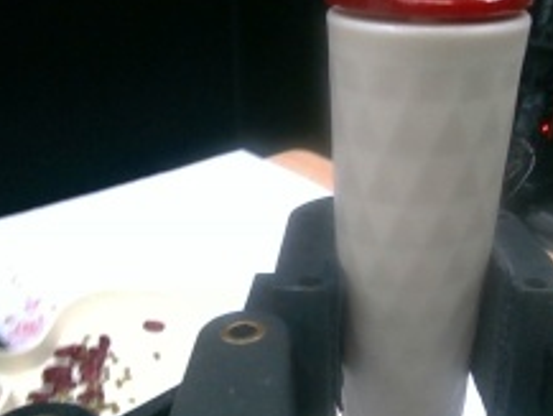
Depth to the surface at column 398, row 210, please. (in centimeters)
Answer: 7.3cm
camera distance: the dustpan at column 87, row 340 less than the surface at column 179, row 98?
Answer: Yes
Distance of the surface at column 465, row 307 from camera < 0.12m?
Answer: Yes
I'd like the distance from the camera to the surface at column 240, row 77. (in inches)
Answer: 58.1in
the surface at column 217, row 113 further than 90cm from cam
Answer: Yes
